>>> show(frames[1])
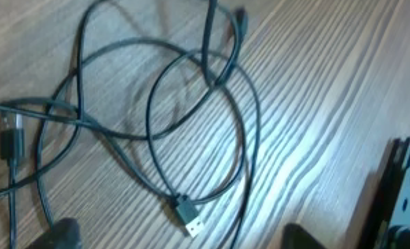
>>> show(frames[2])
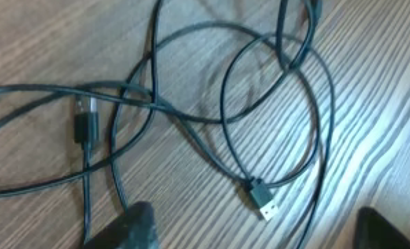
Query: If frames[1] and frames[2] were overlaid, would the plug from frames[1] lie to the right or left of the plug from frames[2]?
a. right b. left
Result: b.
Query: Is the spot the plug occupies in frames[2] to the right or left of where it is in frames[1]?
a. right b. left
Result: a.
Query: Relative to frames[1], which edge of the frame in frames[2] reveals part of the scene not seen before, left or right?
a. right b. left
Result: b.
